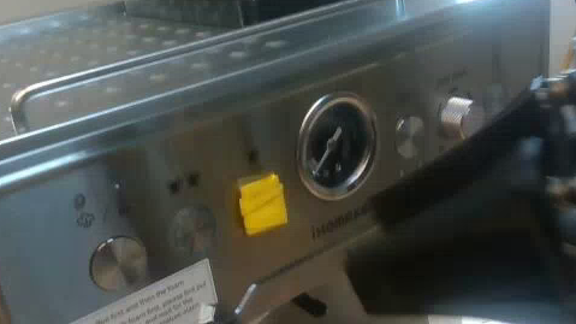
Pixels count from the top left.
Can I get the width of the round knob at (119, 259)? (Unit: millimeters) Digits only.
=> 19
